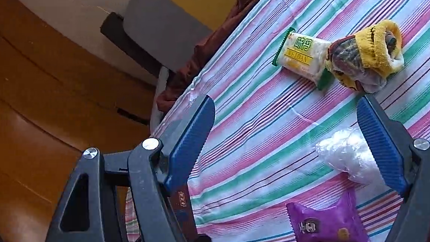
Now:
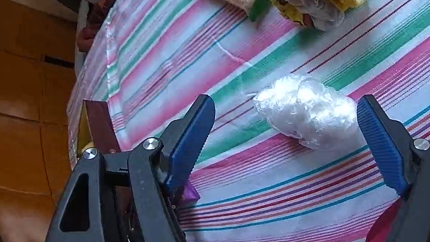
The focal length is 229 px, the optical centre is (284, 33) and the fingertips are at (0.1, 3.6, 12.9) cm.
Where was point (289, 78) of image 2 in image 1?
[344, 130]
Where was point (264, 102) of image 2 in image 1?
[323, 147]
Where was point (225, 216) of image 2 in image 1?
out of view
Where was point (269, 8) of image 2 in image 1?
[333, 79]
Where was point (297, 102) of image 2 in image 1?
[347, 144]
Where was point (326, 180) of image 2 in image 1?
[371, 212]
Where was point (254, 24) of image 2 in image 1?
[321, 92]
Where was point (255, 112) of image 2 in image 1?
[318, 159]
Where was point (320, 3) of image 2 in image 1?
[365, 71]
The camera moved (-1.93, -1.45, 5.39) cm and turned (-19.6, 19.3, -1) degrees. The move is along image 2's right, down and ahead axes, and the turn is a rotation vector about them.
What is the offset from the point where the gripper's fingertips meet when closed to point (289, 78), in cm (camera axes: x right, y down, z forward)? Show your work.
Same point in image 1: (344, 130)
Lens distortion: too large to triangulate
Depth ≈ 15.8 cm
Right of the camera = (x - centre x) · depth / focal length = (289 - 284) · 15.8 / 229 = 0.3 cm
Down from the camera = (y - centre y) · depth / focal length = (78 - 33) · 15.8 / 229 = 3.1 cm
From the fingertips = (right, down, depth) - fingertips = (0.3, 3.1, 15.8) - (0.1, 3.6, 12.9) = (0.2, -0.5, 2.9) cm
Is that point where the fingertips would close? no
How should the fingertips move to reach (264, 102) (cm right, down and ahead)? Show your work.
Same point in image 1: (323, 147)
Lens distortion: too large to triangulate
Depth ≈ 14.7 cm
Right of the camera = (x - centre x) · depth / focal length = (264 - 284) · 14.7 / 229 = -1.3 cm
Down from the camera = (y - centre y) · depth / focal length = (102 - 33) · 14.7 / 229 = 4.4 cm
From the fingertips = (right, down, depth) - fingertips = (-1.3, 4.4, 14.7) - (0.1, 3.6, 12.9) = (-1.4, 0.8, 1.8) cm
Is that point where the fingertips would close? maybe
